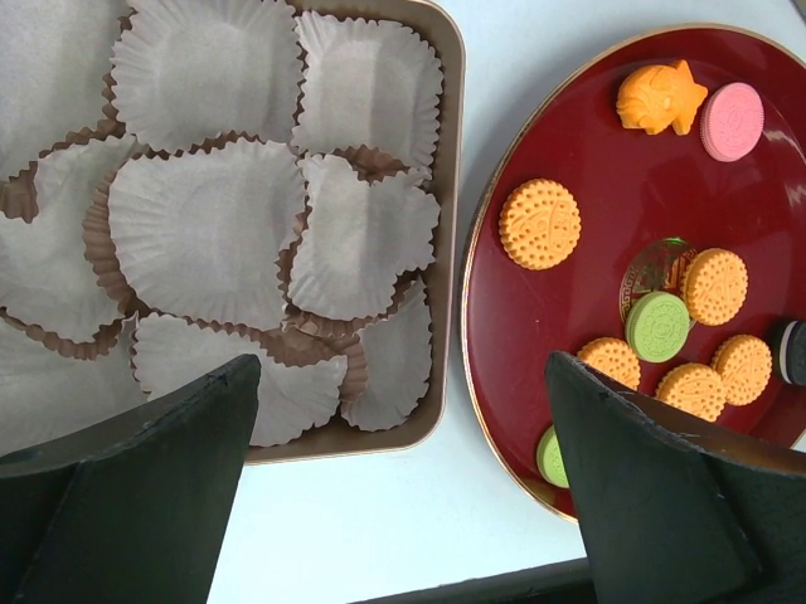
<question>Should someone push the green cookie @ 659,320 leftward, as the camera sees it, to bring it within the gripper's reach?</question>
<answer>yes</answer>
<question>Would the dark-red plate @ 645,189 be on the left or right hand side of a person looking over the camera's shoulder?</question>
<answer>right</answer>
